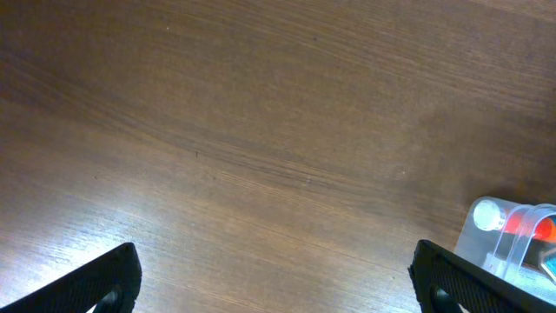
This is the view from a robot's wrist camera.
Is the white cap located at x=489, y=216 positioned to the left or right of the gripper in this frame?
Right, judging by the image.
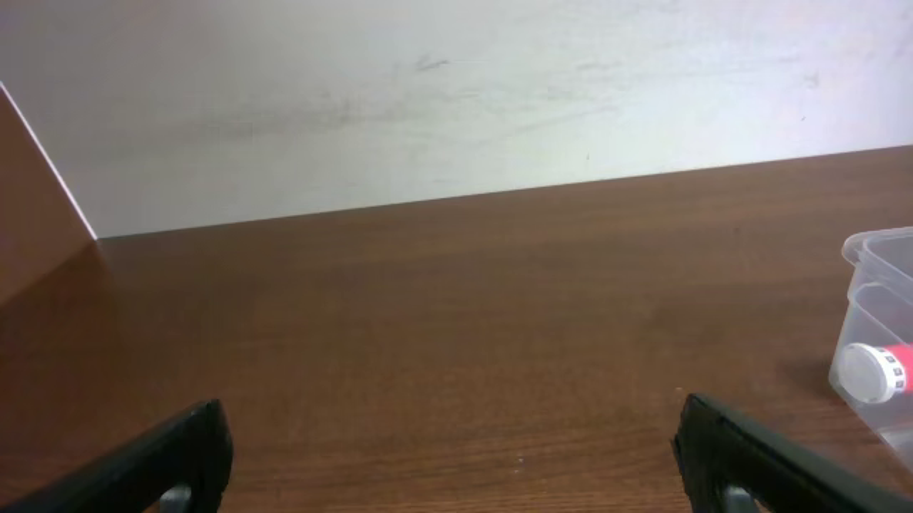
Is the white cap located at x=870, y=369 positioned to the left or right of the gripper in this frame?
Right, judging by the image.
